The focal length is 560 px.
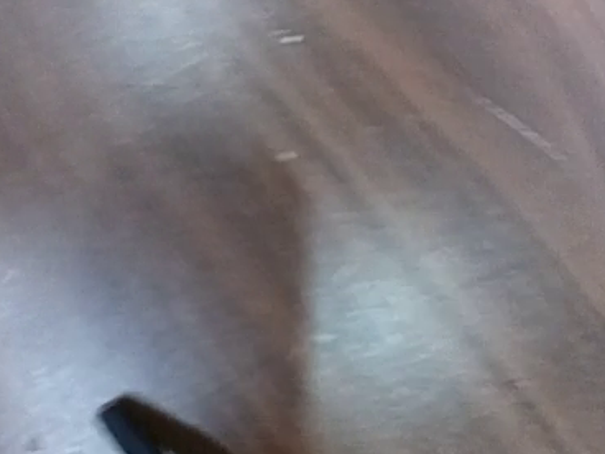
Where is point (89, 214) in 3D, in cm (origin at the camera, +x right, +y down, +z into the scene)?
(-3.8, -0.3, 9.6)

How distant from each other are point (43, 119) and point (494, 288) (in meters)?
0.090

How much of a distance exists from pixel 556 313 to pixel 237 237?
60 millimetres

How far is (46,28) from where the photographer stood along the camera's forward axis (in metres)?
0.100

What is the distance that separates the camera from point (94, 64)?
0.099m

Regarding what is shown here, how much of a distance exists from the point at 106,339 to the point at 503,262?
0.073 m

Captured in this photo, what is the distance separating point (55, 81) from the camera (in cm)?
9.9

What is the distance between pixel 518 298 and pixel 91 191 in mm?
80

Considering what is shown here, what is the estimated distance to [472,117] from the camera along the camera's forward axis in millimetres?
99

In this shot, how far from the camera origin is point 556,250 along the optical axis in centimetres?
9.7

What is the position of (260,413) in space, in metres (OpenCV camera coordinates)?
(-0.007, 0.032, 0.093)

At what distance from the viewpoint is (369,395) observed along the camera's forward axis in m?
0.094

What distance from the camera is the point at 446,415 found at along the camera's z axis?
93 mm

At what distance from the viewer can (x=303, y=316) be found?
0.095m

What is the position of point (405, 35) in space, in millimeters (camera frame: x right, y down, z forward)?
(19, -37, 101)

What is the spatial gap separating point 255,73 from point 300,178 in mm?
21

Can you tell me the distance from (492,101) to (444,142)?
0.043 ft

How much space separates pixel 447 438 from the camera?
93 mm
